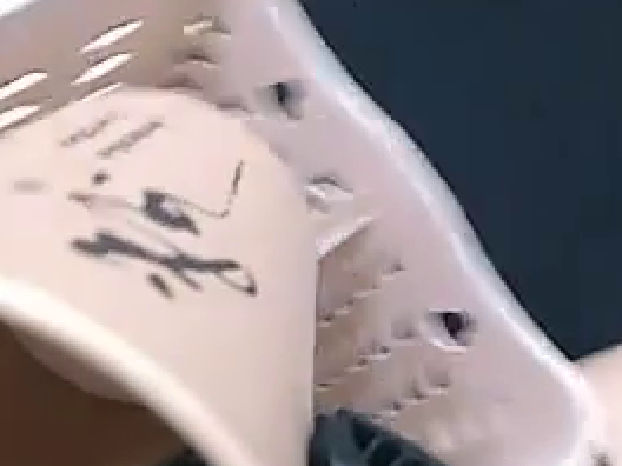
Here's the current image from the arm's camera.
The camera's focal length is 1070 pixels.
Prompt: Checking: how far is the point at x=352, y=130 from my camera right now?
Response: 23.1 cm

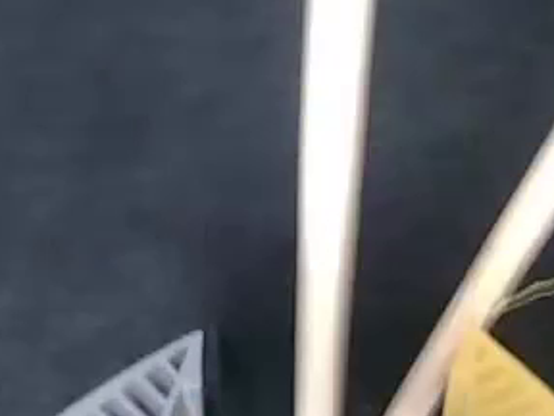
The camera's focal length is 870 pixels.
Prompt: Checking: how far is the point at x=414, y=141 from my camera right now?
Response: 10.9 cm

